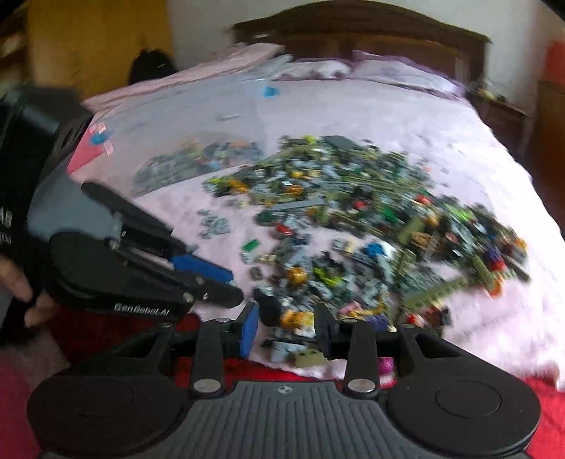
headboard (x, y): <360, 39>
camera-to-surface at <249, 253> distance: 10.1 inches
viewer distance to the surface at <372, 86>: 44.3 inches
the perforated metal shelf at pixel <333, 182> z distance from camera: not found
